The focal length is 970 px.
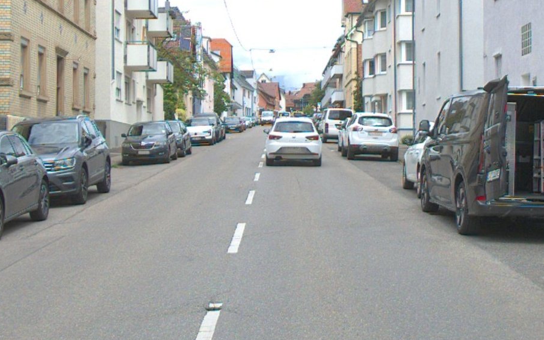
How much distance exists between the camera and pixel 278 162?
31668 mm

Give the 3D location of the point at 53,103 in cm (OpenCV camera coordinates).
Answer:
(-775, -225, 3460)

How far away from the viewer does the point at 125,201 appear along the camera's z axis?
1883 cm

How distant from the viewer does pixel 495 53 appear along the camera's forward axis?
29573mm

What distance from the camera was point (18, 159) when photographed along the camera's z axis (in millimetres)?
14135

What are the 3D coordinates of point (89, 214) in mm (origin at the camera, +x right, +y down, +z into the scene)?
(-3110, 720, 16701)

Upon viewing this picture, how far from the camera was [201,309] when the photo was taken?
8.02m

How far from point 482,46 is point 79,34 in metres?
15.9

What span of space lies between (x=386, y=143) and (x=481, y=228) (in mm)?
21612

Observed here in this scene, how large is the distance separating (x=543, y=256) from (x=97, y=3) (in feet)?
126

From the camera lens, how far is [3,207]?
1336cm

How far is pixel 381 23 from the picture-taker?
6313cm

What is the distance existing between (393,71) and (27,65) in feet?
108

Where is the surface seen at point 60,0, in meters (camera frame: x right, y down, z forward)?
(-7.92, -6.05, 36.25)

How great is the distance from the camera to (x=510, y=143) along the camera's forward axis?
12.9m

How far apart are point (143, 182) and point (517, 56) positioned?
1088 cm

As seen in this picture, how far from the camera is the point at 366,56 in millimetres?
71280
